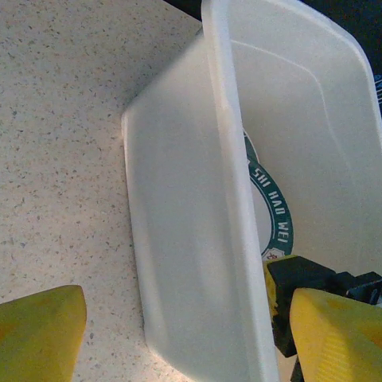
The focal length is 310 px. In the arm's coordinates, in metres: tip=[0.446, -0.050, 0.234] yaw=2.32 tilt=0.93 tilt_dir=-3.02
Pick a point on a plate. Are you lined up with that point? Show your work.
Plate: pixel (276, 219)
Spot straight below the gripper: (30, 277)
Offset right in the picture ≈ 0.244 m
Offset up in the picture ≈ 0.064 m
Picture right, in the arm's axes = (cos(yaw), sin(yaw)) = (cos(2.32), sin(2.32)) = (-0.681, 0.732)
Picture up, in the arm's axes = (-sin(yaw), cos(yaw)) = (-0.732, -0.681)
Move = offset right × picture right + offset up × picture up = 0.244 × (-0.681, 0.732) + 0.064 × (-0.732, -0.681) = (-0.213, 0.135) m
New position = tip + move = (0.446, -0.050) + (-0.213, 0.135) = (0.233, 0.085) m
Distance to move = √((-0.213)² + 0.135²) = 0.252 m
Lined up (within 0.02 m)? 0.252 ≥ 0.02, so no
